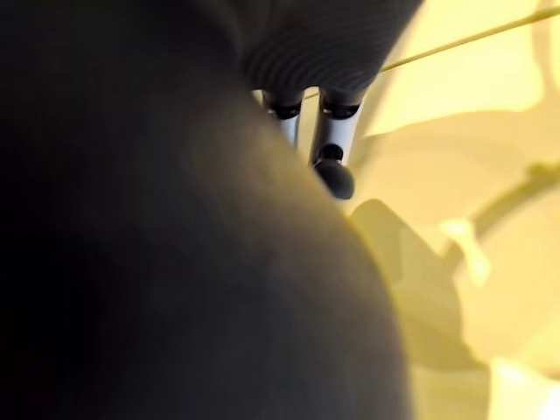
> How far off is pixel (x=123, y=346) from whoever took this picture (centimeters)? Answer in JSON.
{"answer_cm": 4.1}
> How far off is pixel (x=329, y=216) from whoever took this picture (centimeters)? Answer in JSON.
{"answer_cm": 7.1}
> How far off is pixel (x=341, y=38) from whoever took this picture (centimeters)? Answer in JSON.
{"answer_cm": 6.2}
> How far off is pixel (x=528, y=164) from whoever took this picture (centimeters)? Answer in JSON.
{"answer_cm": 14.0}
